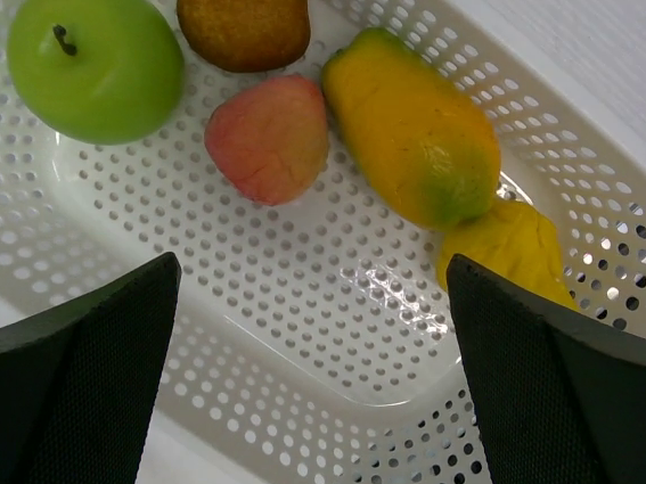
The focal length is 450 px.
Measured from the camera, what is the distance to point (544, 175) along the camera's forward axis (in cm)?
25.3

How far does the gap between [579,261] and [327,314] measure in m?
0.15

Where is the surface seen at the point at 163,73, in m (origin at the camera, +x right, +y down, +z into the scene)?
(-0.077, -0.082, 0.213)

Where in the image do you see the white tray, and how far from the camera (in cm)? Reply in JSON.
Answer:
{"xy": [286, 448], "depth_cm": 24.9}

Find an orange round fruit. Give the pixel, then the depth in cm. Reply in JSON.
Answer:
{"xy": [242, 15], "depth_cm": 21.0}

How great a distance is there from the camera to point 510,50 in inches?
6.89

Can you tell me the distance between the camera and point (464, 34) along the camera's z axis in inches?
7.29

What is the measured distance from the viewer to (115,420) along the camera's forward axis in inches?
4.13

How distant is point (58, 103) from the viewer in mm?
200

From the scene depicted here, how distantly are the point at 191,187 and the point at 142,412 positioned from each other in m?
0.18

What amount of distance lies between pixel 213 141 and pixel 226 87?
0.07 m

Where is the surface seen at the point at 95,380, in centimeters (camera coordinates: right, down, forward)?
(-5.0, 3.0, 9.6)

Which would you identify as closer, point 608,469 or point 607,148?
point 608,469

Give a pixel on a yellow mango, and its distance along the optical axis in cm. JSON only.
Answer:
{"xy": [416, 139], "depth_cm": 20.1}

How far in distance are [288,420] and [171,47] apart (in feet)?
0.71

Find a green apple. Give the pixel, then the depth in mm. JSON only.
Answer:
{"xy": [92, 60], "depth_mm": 196}

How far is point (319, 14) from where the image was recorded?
24.6cm

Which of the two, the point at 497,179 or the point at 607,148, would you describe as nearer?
the point at 607,148

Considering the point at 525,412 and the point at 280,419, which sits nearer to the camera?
the point at 525,412

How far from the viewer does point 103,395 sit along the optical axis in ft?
0.33

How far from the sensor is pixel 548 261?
22.3cm
